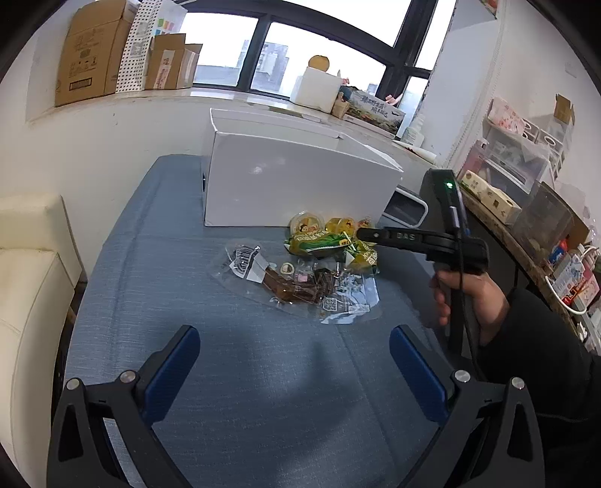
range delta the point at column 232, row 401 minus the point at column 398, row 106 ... -81.7 cm
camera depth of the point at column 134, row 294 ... 17.3 cm
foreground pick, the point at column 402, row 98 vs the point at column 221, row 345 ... The point at column 221, row 345
